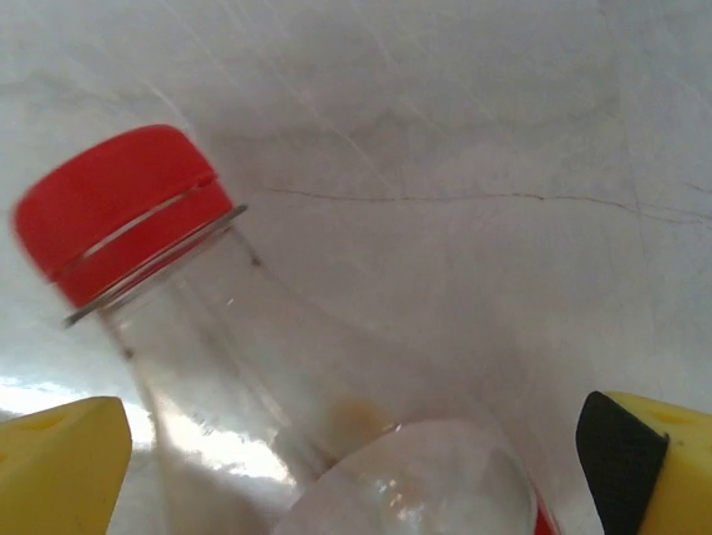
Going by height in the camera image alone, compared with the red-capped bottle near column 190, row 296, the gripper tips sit lower.
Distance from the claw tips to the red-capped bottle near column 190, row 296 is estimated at 5cm.
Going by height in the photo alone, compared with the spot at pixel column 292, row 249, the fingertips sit lower.
